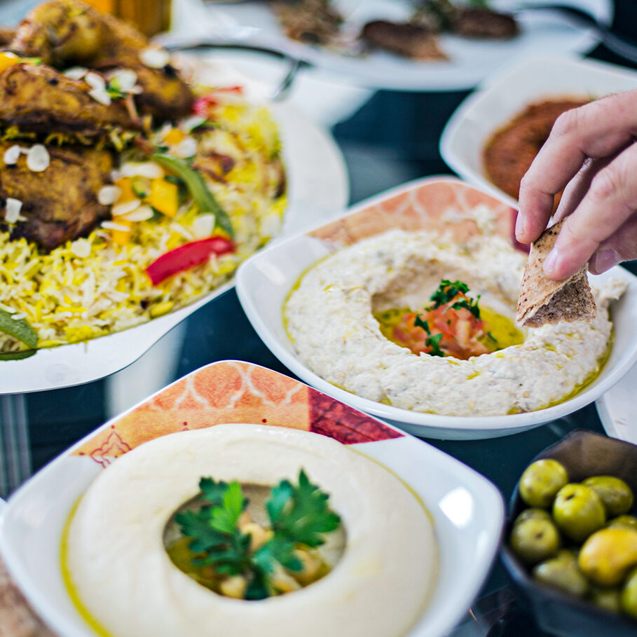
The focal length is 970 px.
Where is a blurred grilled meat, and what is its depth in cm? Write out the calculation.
Location: (403, 39)
Edge pixels: (363, 29), (446, 55)
Size in pixels = sqrt((446 - 363)**2 + (55 - 29)**2) = 87 px
True size ~ 5.9 cm
Distance from the camera = focal length * true size / size in pixels = 970 * 5.9 / 87 = 65.8 cm
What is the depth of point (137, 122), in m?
0.500
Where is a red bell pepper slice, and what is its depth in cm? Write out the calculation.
Location: (187, 257)
Edge pixels: (146, 273), (230, 240)
Size in pixels = sqrt((230 - 146)**2 + (273 - 240)**2) = 90 px
True size ~ 4.3 cm
Distance from the camera = focal length * true size / size in pixels = 970 * 4.3 / 90 = 46.3 cm
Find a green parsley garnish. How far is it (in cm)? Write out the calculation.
Location: (234, 544)
Edge pixels: (190, 542), (339, 518)
Size in pixels = sqrt((339 - 190)**2 + (542 - 518)**2) = 151 px
True size ~ 4.9 cm
Distance from the camera = focal length * true size / size in pixels = 970 * 4.9 / 151 = 31.5 cm
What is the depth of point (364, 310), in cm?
40.8
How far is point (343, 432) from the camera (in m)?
0.356
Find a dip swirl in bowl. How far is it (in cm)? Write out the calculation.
Location: (423, 375)
Edge pixels: (286, 303), (603, 359)
Size in pixels = sqrt((603 - 286)**2 + (359 - 303)**2) = 322 px
True size ~ 13.1 cm
Distance from the camera = focal length * true size / size in pixels = 970 * 13.1 / 322 = 39.5 cm
